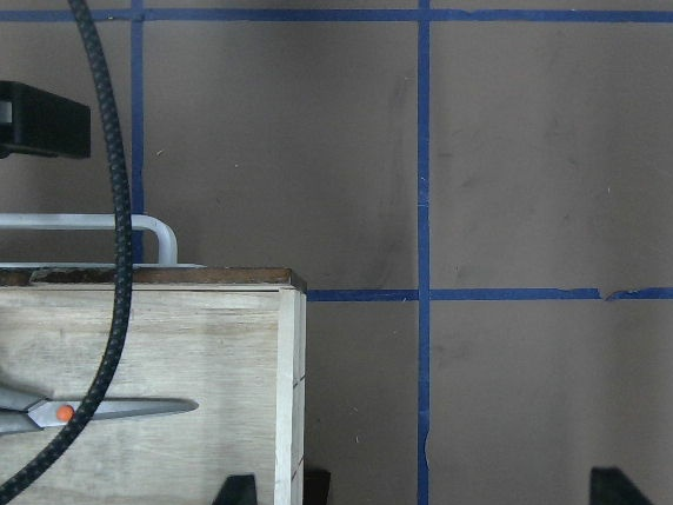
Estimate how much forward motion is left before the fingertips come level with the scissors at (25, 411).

179mm

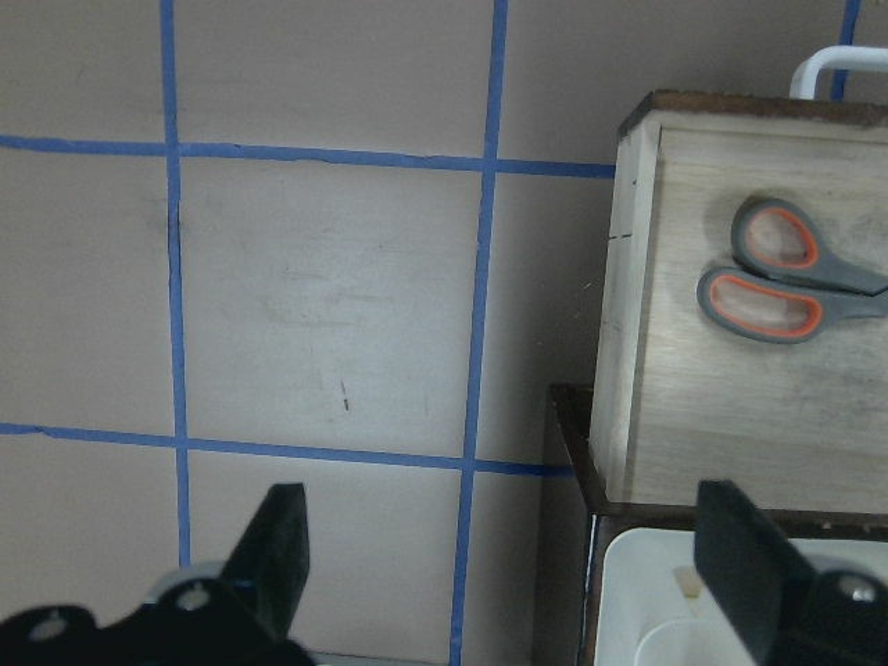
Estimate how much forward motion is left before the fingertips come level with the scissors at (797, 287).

213mm

